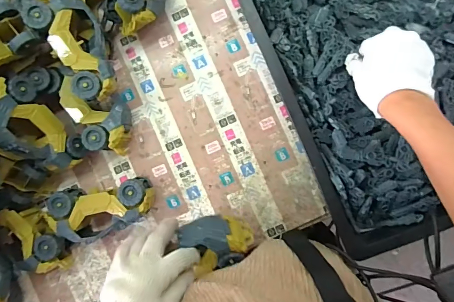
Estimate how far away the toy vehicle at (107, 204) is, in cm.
55.1
